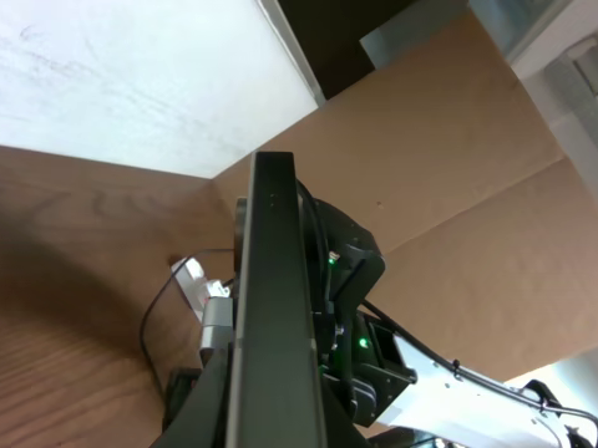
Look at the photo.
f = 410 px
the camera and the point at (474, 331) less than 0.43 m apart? Nope.
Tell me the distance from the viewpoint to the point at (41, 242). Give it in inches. 18.2 in.
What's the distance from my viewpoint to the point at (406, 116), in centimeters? 100.1 cm.
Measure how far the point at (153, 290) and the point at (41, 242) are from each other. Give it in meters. 0.195 m.
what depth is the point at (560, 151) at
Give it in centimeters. 92.5 cm.
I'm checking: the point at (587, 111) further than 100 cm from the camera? Yep.
